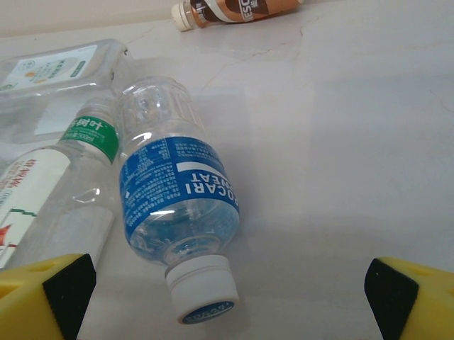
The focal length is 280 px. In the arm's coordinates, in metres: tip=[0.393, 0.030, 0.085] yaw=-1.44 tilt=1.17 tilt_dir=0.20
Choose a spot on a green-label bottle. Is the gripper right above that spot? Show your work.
Green-label bottle: at (92, 138)
Spot straight below the gripper: (248, 318)
Offset right in the picture ≈ -0.105 m
Offset up in the picture ≈ 0.110 m
Picture right, in the arm's axes = (cos(yaw), sin(yaw)) = (cos(-1.44), sin(-1.44)) = (0.130, -0.991)
Picture up, in the arm's axes = (-sin(yaw), cos(yaw)) = (0.991, 0.130)
Move = offset right * picture right + offset up * picture up = -0.105 * (0.130, -0.991) + 0.110 * (0.991, 0.130) = (0.095, 0.118) m
New position = tip + move = (0.393, 0.030) + (0.095, 0.118) = (0.488, 0.148) m
Distance to move = sqrt(0.095^2 + 0.118^2) = 0.151 m
Lined up (within 0.02 m)? 0.151 >= 0.02, so no
